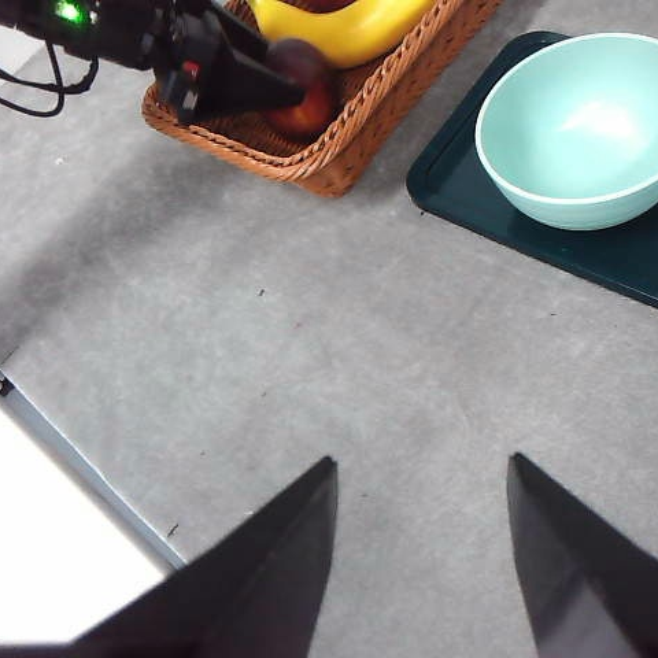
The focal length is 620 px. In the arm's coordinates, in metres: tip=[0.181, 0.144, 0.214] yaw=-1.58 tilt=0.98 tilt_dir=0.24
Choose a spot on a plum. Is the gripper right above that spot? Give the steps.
Plum: at (315, 107)
Spot straight below the gripper: (566, 614)
Offset right in the image ≈ -0.124 m
Offset up in the image ≈ 0.315 m
Image right, in the arm's axes = (cos(yaw), sin(yaw)) = (cos(-1.58), sin(-1.58)) = (-0.009, -1.000)
Image up, in the arm's axes = (-sin(yaw), cos(yaw)) = (1.000, -0.009)
Move = offset right * image right + offset up * image up = -0.124 * (-0.009, -1.000) + 0.315 * (1.000, -0.009) = (0.316, 0.121) m
Target = tip + move = (0.181, 0.144) + (0.316, 0.121) = (0.497, 0.265) m
Distance to move = sqrt(0.316^2 + 0.121^2) = 0.338 m
Lined up (within 0.02 m)? 0.338 >= 0.02, so no
